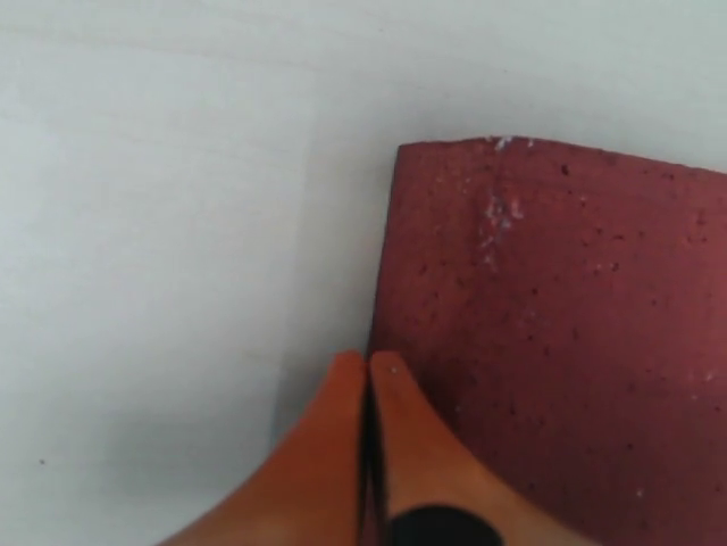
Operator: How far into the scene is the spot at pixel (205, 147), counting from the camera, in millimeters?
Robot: 132 millimeters
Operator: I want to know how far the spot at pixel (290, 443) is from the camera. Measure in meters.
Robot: 0.082 meters
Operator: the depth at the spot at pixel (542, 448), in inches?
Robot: 4.1 inches
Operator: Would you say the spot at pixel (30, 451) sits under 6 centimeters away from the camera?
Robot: Nope
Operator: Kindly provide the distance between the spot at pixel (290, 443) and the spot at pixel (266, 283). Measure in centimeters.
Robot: 6.3 centimeters
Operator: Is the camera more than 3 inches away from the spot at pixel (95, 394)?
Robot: Yep
